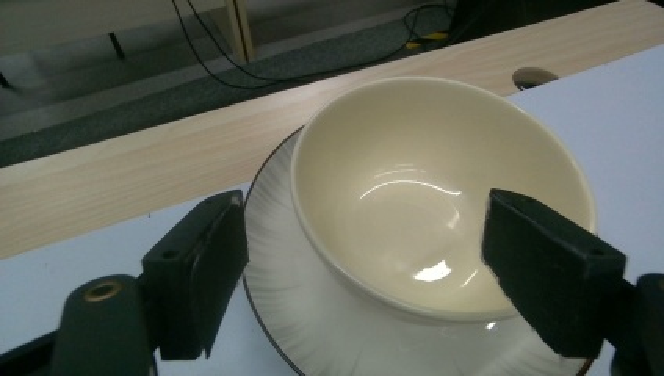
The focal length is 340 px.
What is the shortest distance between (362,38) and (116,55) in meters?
1.006

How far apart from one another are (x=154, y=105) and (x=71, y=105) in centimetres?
29.9

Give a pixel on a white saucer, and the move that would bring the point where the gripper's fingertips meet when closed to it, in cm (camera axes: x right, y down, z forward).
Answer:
[270, 267], offset (-4.1, 3.3, 6.0)

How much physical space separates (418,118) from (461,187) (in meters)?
0.049

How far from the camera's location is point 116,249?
0.195 m

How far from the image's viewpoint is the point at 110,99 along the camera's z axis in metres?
1.231

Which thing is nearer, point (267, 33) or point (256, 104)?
point (256, 104)

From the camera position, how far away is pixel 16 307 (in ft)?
0.580

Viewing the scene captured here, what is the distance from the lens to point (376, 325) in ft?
0.554

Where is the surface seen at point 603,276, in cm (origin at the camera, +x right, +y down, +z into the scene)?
(5.3, 1.7, 6.6)

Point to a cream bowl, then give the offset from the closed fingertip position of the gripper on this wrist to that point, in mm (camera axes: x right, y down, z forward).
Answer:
[407, 157], offset (35, -26, 89)

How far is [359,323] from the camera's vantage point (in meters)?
0.169

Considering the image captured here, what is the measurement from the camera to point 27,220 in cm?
23.3

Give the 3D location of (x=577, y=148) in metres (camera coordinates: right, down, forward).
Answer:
(0.179, -0.029, 0.246)

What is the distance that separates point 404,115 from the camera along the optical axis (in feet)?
0.602

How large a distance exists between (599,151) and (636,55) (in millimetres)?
143

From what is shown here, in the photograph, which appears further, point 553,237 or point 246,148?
point 246,148

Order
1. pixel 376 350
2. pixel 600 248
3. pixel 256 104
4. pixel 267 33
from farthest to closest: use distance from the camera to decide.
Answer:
pixel 267 33 → pixel 256 104 → pixel 376 350 → pixel 600 248

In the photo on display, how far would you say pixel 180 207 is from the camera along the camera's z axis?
212 mm
